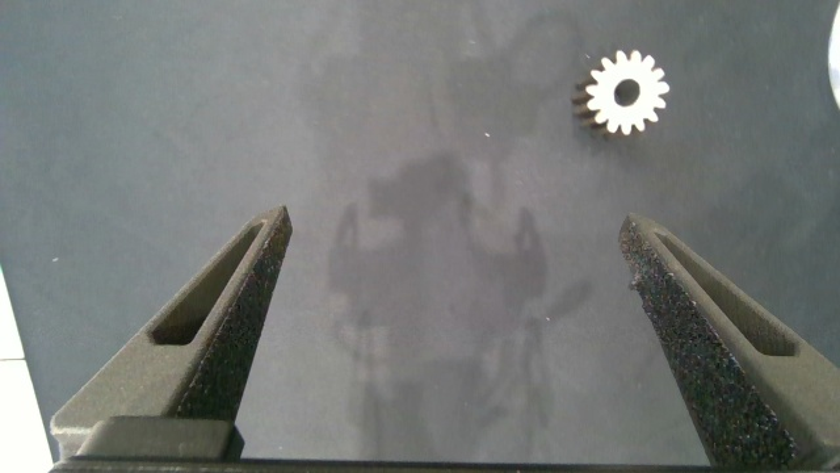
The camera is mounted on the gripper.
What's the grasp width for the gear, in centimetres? 4.0 cm.
